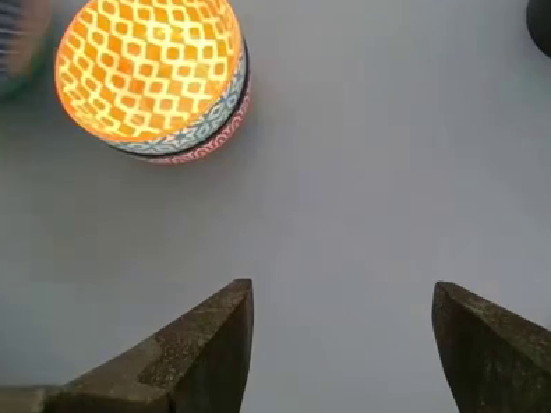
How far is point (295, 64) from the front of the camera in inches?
13.88

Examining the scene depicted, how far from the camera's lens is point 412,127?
1.103ft

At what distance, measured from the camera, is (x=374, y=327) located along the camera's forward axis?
0.315m

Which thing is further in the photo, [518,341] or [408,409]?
[408,409]

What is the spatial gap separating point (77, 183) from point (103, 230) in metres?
0.043

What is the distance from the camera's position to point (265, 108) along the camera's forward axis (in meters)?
0.349

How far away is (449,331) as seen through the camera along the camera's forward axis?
0.303 ft

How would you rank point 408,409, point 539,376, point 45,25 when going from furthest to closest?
point 45,25
point 408,409
point 539,376

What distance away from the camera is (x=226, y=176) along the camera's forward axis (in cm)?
34.4

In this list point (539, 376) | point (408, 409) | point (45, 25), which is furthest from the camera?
point (45, 25)

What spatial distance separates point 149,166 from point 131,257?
0.227 feet

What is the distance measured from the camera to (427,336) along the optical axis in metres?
0.310

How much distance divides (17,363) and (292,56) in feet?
1.004

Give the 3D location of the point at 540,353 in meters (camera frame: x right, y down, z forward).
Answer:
(0.040, 0.022, 0.066)

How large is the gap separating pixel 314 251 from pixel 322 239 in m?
0.011

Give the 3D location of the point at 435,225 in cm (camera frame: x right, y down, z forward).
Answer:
(11.7, 1.4, 32.3)

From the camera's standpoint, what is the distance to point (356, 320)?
1.040 feet

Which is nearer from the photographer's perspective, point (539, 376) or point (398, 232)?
point (539, 376)

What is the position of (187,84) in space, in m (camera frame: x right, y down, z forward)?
(-0.051, -0.071, 0.270)

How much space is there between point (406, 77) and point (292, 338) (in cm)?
21.2

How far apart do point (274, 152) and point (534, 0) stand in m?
0.219

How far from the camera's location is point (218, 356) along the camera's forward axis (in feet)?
0.252
